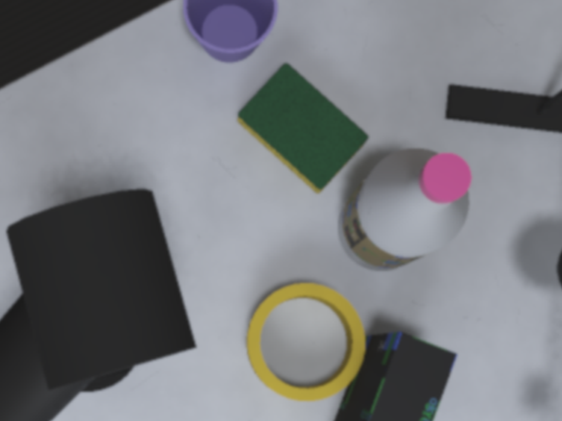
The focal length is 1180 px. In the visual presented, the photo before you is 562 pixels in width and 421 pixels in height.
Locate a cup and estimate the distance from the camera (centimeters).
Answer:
(231, 9), 104.3 centimeters

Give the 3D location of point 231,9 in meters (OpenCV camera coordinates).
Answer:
(-0.044, -0.177, 1.043)

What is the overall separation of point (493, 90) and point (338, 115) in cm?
14.2

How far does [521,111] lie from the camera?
103.7 cm

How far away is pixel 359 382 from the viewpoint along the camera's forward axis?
936 millimetres

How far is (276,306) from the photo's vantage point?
3.299ft

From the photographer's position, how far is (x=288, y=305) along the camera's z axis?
3.342 ft

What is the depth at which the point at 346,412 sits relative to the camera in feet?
3.108

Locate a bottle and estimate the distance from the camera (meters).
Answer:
(405,209), 0.801 meters

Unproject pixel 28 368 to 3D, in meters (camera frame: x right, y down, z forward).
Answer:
(-0.113, 0.071, 0.525)

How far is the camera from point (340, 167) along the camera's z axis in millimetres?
1004

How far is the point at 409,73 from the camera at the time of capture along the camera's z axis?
1049mm

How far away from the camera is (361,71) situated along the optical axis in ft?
3.433
